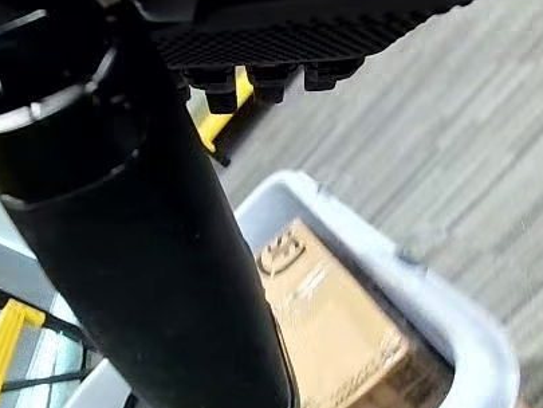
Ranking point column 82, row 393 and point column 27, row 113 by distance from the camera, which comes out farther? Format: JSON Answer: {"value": "point column 82, row 393"}
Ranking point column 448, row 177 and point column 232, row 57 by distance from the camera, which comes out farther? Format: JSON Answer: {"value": "point column 448, row 177"}
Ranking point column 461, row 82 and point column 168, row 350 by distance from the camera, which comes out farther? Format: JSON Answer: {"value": "point column 461, row 82"}
